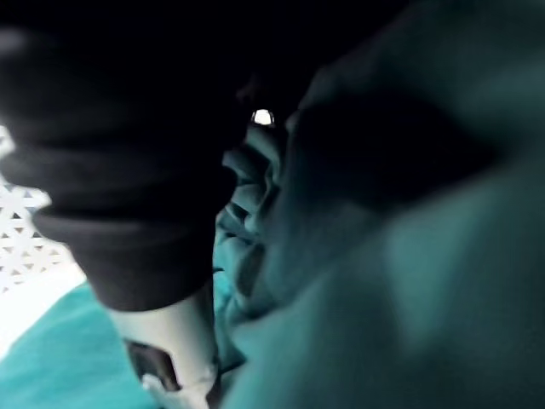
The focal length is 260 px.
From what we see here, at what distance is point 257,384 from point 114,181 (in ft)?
0.263

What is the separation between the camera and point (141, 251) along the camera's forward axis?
5.6 centimetres

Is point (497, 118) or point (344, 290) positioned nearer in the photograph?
point (497, 118)

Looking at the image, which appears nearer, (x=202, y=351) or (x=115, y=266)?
(x=115, y=266)

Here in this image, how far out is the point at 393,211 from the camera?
74mm

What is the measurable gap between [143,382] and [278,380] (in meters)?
0.043

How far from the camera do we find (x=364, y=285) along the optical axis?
0.258ft

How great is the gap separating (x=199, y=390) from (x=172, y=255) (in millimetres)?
53

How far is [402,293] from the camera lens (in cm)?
7.1

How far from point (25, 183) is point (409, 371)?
0.356 ft

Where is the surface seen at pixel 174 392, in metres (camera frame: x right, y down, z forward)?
(-0.028, 0.056, 0.081)

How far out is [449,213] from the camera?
0.065m

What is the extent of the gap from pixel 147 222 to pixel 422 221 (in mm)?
69

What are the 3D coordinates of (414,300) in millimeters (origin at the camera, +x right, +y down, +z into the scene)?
(40, 23, 69)

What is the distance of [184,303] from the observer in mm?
68

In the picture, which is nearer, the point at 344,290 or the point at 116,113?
the point at 116,113

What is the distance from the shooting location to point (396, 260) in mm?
73

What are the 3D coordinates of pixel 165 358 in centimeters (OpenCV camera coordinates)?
(-2.9, 4.2, 7.5)

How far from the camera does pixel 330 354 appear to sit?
0.263 feet

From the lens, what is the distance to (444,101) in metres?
0.068
